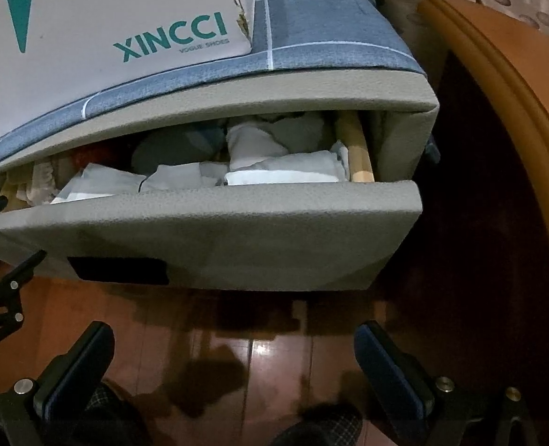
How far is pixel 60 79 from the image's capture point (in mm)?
153

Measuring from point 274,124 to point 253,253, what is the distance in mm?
123

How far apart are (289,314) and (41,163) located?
0.488 m

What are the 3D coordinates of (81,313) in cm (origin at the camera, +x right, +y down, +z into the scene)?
(-47.7, 22.4, 58.1)

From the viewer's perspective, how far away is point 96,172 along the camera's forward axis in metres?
0.227

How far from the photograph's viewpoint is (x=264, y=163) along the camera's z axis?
0.208 m

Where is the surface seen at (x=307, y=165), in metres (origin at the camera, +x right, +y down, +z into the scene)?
(0.024, -0.041, 0.205)

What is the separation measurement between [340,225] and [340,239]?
0.017 metres

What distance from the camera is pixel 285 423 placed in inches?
17.43

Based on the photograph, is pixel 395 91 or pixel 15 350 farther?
pixel 15 350

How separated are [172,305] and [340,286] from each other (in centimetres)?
44.4

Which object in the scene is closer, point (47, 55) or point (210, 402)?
point (47, 55)

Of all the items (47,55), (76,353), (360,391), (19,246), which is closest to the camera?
(76,353)

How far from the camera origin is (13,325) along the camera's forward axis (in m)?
0.144

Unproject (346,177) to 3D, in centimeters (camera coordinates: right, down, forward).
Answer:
(5.3, -3.3, 20.5)

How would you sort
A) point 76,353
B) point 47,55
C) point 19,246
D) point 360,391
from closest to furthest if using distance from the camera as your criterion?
point 76,353
point 47,55
point 19,246
point 360,391

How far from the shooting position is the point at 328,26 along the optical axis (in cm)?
17.3

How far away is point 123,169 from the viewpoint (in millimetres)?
294

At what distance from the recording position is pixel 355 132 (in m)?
0.214

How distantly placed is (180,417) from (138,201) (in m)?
0.511

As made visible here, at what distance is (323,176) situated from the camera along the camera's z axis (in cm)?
20.2

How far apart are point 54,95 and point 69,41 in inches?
2.27

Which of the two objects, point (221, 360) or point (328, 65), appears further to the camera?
point (221, 360)
